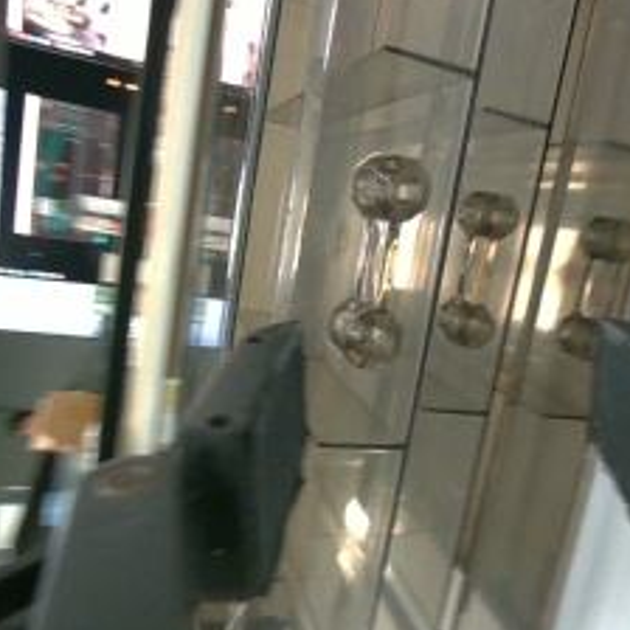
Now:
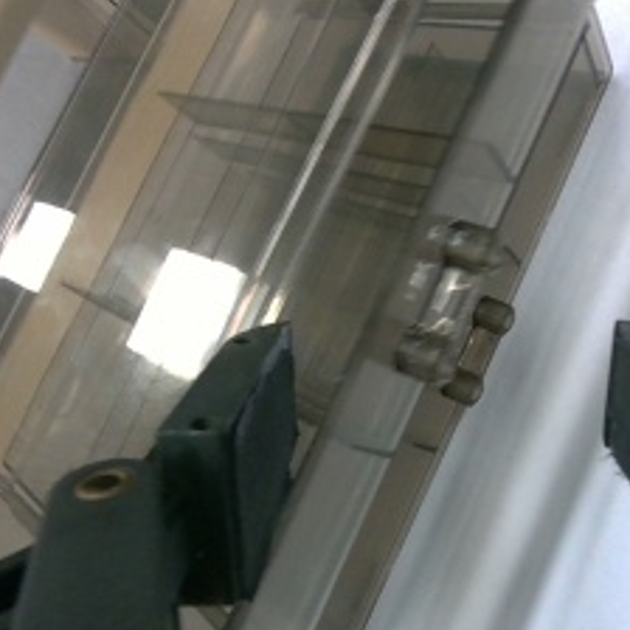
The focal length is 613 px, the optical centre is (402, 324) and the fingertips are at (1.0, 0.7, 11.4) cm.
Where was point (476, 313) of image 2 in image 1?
[588, 244]
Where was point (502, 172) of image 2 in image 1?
[447, 71]
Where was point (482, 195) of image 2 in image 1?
[424, 110]
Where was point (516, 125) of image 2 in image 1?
[458, 9]
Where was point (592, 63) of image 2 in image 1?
out of view
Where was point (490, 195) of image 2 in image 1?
[443, 104]
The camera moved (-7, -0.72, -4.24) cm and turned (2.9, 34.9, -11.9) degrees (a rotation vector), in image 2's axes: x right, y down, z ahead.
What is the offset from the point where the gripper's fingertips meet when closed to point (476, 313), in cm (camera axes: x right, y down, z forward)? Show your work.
Match in image 1: (588, 244)
Lens distortion: small
With the camera's turn undone = (588, 244) rotated by (-2.9, -34.9, 11.9) degrees = (215, 276)
Disparity in x = 215 - 476 = -261 px
Pixels from centre = 215 - 402 = -187 px
Depth = (focal length * move right - pixels from centre * move ahead) / disparity = (613 * (-7) - (-187) * (-4.24)) / (-261) = (-4291 - 792.88) / (-261) = -5083.88 / (-261) = 19.5 cm
Right of the camera = (x - centre x) * depth / focal length = (476 - 402) * 19.5 / 613 = 2.4 cm
Down from the camera = (y - centre y) * depth / focal length = (313 - 324) * 19.5 / 613 = -0.3 cm
From the fingertips = (right, down, depth) - fingertips = (2.4, -0.3, 19.5) - (1.0, 0.7, 11.4) = (1.4, -1.0, 8.1) cm
If I closed now, would that point be between the fingertips? no
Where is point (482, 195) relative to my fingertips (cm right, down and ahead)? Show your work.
Match in image 1: (424, 110)
Lens distortion: small
With the camera's turn undone = (424, 110) rotated by (-2.9, -34.9, 11.9) degrees = (66, 81)
Disparity in x = 66 - 482 = -416 px
Pixels from centre = 66 - 402 = -336 px
Depth = (focal length * move right - pixels from centre * move ahead) / disparity = (613 * (-7) - (-336) * (-4.24)) / (-416) = (-4291 - 1424.64) / (-416) = -5715.64 / (-416) = 13.7 cm
Right of the camera = (x - centre x) * depth / focal length = (482 - 402) * 13.7 / 613 = 1.8 cm
Down from the camera = (y - centre y) * depth / focal length = (195 - 324) * 13.7 / 613 = -2.9 cm
From the fingertips = (right, down, depth) - fingertips = (1.8, -2.9, 13.7) - (1.0, 0.7, 11.4) = (0.8, -3.6, 2.3) cm
If I closed now, would that point be between the fingertips? no
